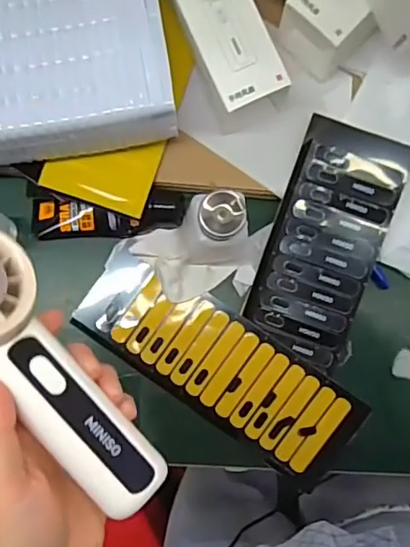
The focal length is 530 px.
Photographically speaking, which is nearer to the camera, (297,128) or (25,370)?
(25,370)

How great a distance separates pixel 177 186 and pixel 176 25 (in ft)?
0.510

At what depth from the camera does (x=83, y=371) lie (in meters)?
0.255

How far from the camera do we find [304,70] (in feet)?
1.859

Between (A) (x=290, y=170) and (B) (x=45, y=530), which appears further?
(A) (x=290, y=170)

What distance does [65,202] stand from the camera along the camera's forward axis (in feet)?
1.820

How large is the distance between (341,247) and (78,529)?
0.398m

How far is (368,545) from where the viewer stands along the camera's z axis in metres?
0.432

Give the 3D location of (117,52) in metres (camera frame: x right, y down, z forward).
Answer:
(-0.077, -0.191, 0.488)

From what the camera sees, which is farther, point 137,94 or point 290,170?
point 290,170

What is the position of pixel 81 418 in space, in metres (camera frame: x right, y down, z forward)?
(-0.058, 0.068, 0.239)

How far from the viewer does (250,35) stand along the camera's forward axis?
51.3cm

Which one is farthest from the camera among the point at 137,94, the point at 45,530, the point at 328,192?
the point at 328,192

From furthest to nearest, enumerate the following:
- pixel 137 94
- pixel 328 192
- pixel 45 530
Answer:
pixel 328 192
pixel 137 94
pixel 45 530

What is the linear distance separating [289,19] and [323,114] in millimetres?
94

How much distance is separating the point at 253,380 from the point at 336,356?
3.58 inches

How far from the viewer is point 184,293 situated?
0.563 meters

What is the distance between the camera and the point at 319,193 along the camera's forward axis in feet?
1.814

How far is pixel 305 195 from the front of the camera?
1.825 ft

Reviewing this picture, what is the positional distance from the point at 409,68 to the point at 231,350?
336 millimetres

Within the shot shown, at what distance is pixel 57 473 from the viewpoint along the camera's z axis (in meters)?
0.247

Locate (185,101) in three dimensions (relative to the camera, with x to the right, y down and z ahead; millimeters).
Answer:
(-20, -172, 563)

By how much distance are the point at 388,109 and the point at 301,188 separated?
0.118m
